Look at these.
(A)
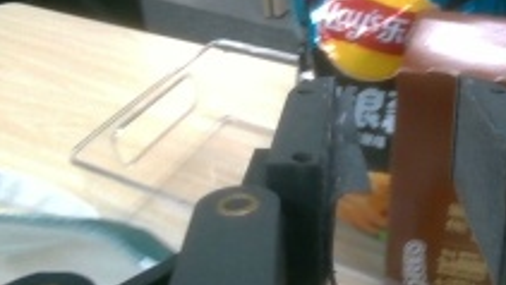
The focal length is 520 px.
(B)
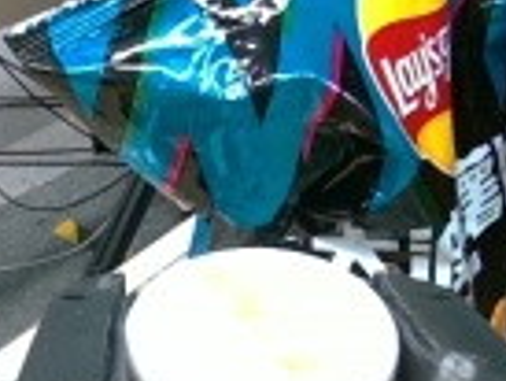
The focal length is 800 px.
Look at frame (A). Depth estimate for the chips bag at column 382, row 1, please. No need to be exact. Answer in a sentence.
The depth at the chips bag at column 382, row 1 is 10 inches.
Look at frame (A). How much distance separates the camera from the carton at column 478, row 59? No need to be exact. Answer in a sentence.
Seen from the camera, the carton at column 478, row 59 lies at a depth of 7 inches.
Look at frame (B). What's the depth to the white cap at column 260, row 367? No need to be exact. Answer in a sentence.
Looking through the camera, the white cap at column 260, row 367 is about 3 inches away.
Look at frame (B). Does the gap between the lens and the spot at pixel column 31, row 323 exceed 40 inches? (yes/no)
yes
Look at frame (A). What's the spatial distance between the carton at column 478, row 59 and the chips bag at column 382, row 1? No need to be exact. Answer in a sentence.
The Euclidean distance from the carton at column 478, row 59 to the chips bag at column 382, row 1 measures 4 inches.
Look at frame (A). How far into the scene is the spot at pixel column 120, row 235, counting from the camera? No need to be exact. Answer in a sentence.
The distance from the camera to the spot at pixel column 120, row 235 is 7 inches.
